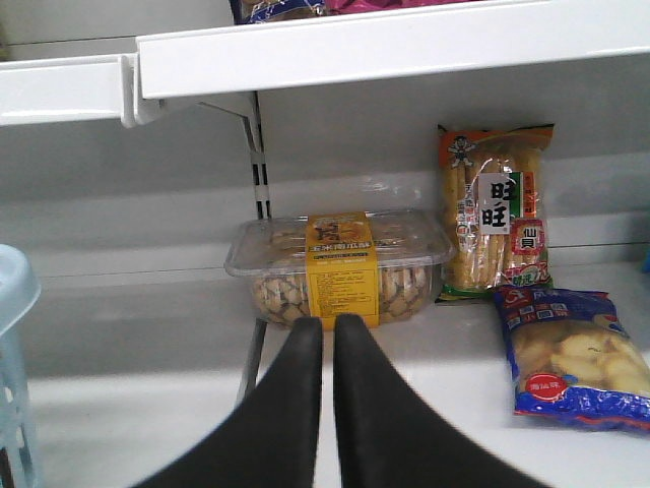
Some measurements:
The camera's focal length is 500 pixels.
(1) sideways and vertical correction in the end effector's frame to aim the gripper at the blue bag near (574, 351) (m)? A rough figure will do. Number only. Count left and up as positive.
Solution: [-0.21, -0.18]
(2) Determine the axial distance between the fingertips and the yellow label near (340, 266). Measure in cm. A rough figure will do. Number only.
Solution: 35
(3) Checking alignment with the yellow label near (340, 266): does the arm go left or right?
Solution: right
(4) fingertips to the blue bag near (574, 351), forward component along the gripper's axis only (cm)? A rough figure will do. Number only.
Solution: 26
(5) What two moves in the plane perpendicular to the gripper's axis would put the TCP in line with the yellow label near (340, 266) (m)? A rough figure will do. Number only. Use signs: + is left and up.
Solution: [-0.02, -0.14]
